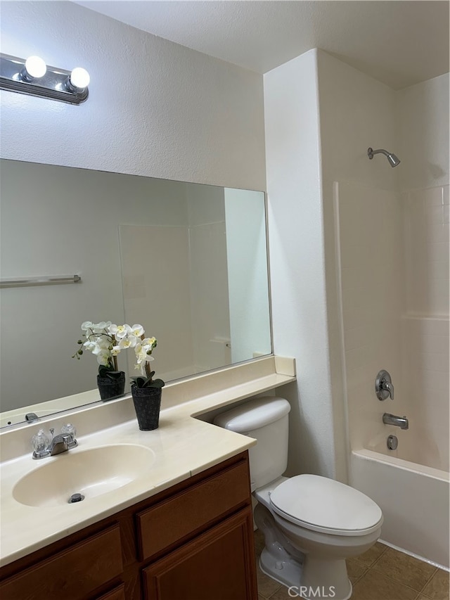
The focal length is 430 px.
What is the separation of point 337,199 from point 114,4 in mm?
1259

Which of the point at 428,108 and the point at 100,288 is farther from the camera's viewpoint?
the point at 428,108

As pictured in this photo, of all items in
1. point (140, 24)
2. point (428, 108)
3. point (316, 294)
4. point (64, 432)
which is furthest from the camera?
point (428, 108)

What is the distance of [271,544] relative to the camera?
79.4 inches

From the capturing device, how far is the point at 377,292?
2398mm

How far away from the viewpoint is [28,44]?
1.47m

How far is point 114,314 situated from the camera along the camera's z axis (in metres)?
1.78

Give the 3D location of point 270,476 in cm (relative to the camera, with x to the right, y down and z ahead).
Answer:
(21, 82, 198)

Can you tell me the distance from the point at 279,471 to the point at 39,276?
4.54 ft

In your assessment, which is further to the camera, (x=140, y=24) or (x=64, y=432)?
(x=140, y=24)

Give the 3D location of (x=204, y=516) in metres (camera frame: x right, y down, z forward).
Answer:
(-0.07, 0.69, 1.36)

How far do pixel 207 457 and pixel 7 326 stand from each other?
2.75 ft

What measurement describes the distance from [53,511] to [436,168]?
2.54 meters

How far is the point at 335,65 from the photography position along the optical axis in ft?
6.97

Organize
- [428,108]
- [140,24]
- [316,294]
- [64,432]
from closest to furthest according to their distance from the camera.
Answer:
[64,432] → [140,24] → [316,294] → [428,108]

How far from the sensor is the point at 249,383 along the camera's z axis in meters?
2.19

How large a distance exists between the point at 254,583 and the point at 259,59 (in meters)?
2.27

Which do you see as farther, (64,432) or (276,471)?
(276,471)

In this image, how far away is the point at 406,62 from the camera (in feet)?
7.26

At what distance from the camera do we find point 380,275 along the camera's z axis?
242cm

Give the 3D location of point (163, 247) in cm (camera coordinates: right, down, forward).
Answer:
(-29, -25, 201)

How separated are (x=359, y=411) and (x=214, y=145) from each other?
155 cm

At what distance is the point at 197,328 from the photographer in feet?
7.08
